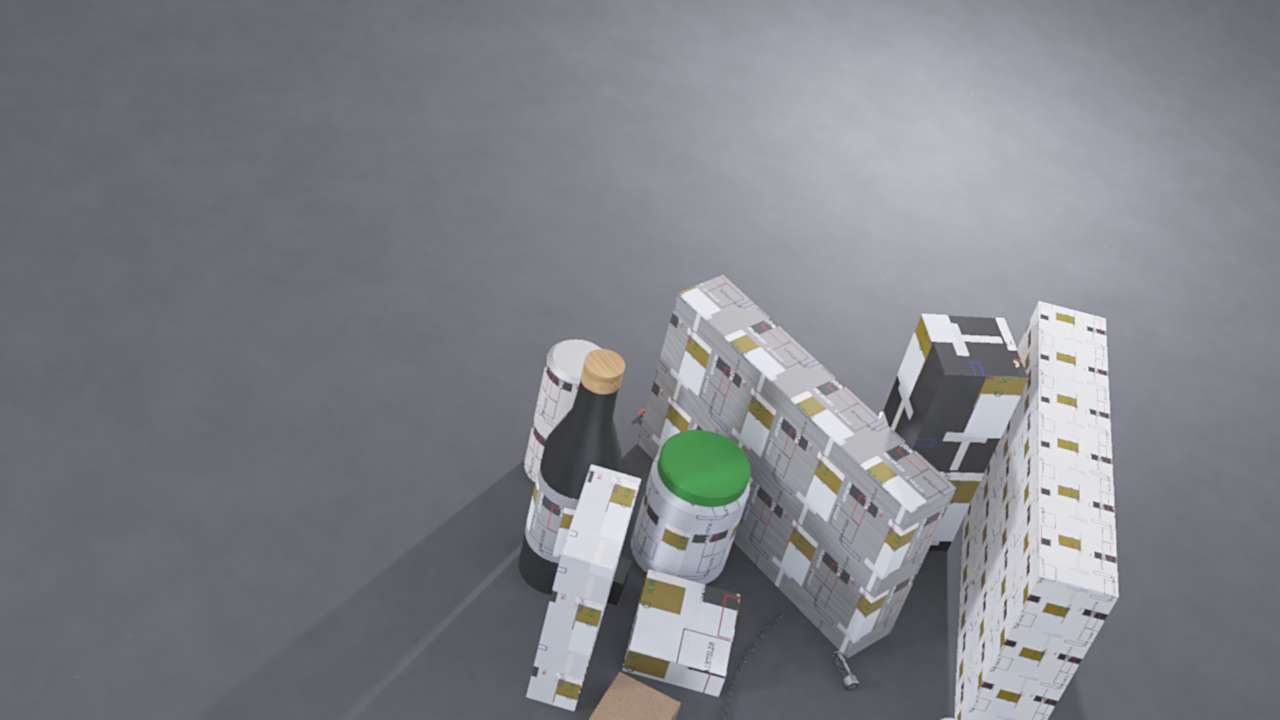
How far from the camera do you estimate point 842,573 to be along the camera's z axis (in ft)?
4.609

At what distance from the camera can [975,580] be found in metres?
1.466

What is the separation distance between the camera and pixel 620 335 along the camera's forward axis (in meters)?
1.671

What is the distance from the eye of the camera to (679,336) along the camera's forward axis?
1.469 meters

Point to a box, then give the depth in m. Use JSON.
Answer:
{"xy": [582, 586], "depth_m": 1.254}

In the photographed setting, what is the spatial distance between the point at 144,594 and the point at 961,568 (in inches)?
26.76

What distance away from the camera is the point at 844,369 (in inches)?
66.83

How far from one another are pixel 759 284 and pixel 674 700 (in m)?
0.544

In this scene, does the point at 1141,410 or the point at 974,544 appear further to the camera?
the point at 1141,410

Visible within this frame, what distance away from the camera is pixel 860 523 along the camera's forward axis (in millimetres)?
1367

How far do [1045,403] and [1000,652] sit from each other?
0.681ft

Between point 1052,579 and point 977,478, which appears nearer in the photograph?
point 1052,579

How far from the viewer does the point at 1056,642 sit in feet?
4.289

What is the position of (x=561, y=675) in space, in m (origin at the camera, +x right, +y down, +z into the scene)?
(-0.058, 0.235, 1.322)

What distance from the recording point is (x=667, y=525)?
4.626 ft

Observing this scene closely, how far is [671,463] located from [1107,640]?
417mm

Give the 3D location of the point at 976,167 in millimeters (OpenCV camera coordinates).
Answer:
(378, -216, 1994)
